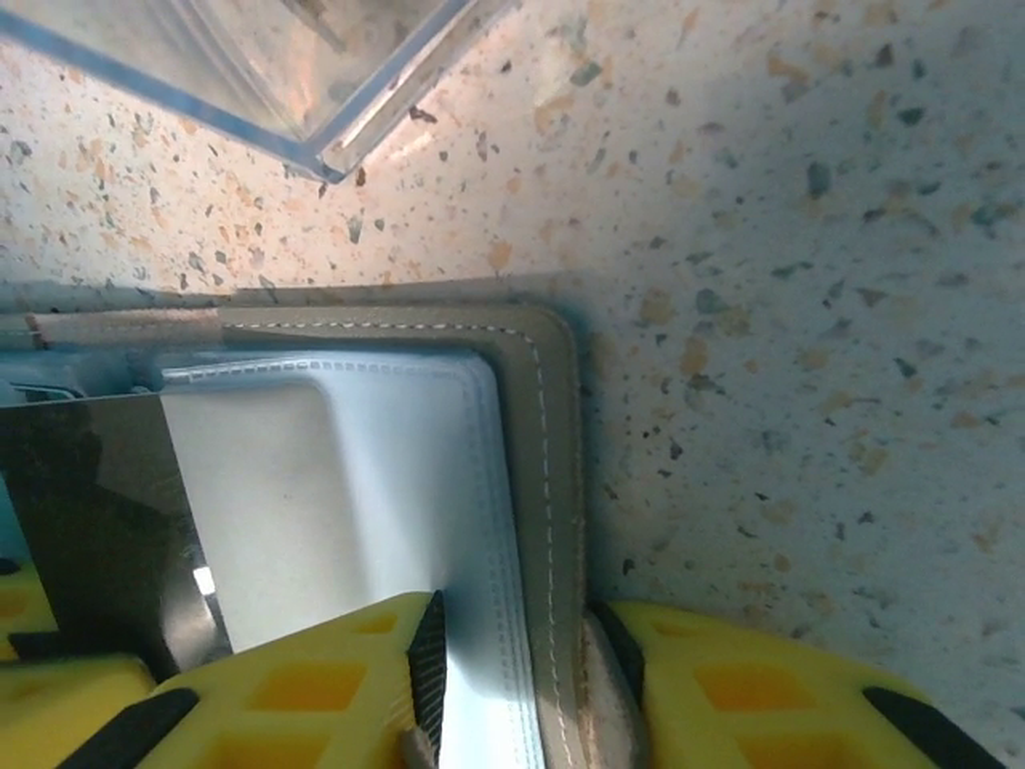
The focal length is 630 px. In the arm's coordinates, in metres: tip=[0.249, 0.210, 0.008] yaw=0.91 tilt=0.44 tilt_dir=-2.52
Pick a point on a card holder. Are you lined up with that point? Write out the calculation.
Card holder: at (553, 481)
Where the gripper would land: (524, 624)
Offset right in the image ≈ 0.005 m
Offset up in the image ≈ 0.025 m
Image right, in the arm's axes = (cos(yaw), sin(yaw)) = (cos(0.91), sin(0.91)) = (0.614, 0.790)
Image up, in the arm's axes = (-sin(yaw), cos(yaw)) = (-0.790, 0.614)
Move = offset right × image right + offset up × image up = 0.005 × (0.614, 0.790) + 0.025 × (-0.790, 0.614) = (-0.017, 0.019) m
Target = tip + move = (0.249, 0.210) + (-0.017, 0.019) = (0.232, 0.229) m
Length of the move = √((-0.017)² + 0.019²) = 0.025 m
Lined up (within 0.02 m)? 0.025 ≥ 0.02, so no
